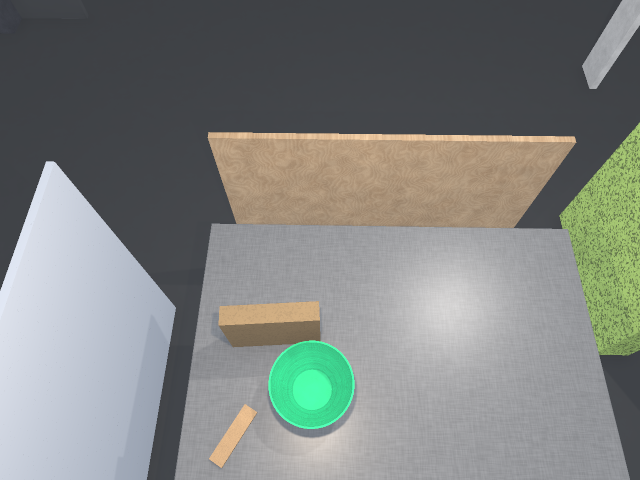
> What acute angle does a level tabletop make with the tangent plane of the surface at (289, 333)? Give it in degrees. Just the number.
90
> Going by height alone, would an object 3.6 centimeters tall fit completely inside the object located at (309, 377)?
yes
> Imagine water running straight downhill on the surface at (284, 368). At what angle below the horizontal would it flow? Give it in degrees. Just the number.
60
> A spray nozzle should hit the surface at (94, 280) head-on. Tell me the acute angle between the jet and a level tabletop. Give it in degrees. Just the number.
0
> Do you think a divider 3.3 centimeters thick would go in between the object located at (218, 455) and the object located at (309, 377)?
yes
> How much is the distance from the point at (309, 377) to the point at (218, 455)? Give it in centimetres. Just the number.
25.9
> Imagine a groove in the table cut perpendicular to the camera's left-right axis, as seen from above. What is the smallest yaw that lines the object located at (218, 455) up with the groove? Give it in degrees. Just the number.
33
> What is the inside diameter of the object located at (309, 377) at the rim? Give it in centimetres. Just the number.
17.9
